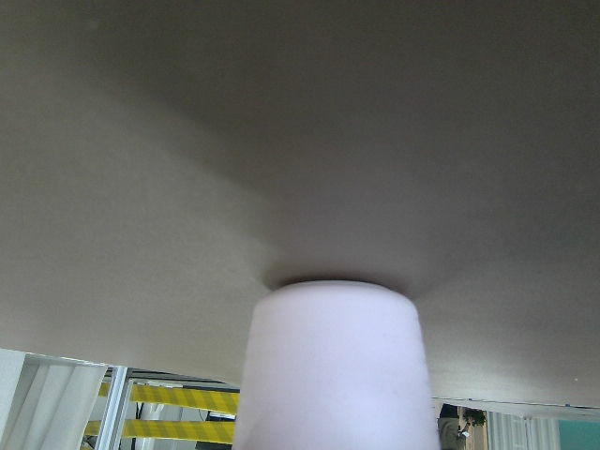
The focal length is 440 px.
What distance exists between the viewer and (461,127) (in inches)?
2.40

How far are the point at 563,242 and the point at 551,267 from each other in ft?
0.059

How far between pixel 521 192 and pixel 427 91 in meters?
0.033

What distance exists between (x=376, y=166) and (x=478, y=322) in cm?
12.6

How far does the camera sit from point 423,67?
0.051 metres

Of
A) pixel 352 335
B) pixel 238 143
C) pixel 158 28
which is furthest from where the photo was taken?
pixel 352 335

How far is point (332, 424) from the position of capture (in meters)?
0.105

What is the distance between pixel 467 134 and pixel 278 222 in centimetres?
4.8

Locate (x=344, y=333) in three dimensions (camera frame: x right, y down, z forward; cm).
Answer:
(1.2, 2.8, 11.6)

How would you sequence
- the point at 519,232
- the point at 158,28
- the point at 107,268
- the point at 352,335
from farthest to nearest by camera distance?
1. the point at 107,268
2. the point at 352,335
3. the point at 519,232
4. the point at 158,28

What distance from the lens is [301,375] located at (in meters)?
0.112

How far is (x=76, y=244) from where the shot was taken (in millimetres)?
129

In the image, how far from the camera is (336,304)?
0.122 meters

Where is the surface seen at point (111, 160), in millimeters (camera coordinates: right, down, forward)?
(-34, -12, 79)

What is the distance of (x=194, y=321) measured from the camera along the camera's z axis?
23.7 cm

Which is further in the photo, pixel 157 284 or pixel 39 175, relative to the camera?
pixel 157 284

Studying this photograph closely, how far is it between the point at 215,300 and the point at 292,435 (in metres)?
0.087

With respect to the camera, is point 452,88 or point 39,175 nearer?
point 452,88

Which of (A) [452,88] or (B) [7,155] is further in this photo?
(B) [7,155]

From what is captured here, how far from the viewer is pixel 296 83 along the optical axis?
5.6 centimetres

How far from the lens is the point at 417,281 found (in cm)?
13.1

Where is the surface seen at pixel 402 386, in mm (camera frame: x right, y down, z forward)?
(27, 41, 113)
